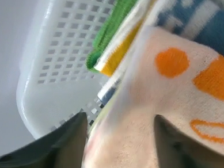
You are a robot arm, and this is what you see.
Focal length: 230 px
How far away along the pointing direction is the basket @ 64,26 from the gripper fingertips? Approximately 9 cm.
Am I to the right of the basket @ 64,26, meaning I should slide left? yes
